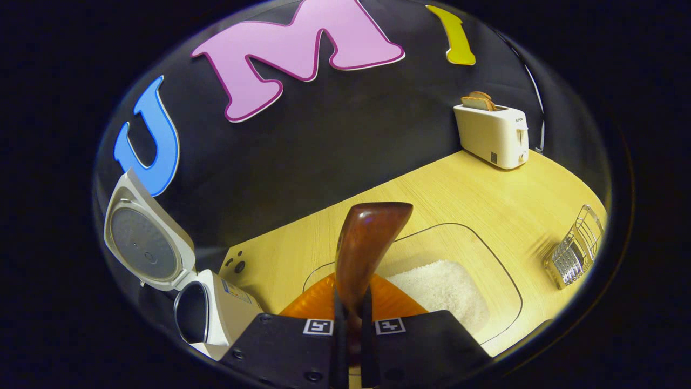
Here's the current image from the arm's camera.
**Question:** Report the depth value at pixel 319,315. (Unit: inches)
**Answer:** 2.9 in

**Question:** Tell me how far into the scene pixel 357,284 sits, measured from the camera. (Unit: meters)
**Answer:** 0.090 m

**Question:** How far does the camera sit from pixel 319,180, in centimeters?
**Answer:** 40.9 cm

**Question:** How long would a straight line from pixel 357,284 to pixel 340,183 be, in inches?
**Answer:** 14.1 in

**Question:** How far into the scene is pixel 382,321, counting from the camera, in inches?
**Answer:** 2.5 in

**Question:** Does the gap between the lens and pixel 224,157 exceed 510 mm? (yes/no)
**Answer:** no

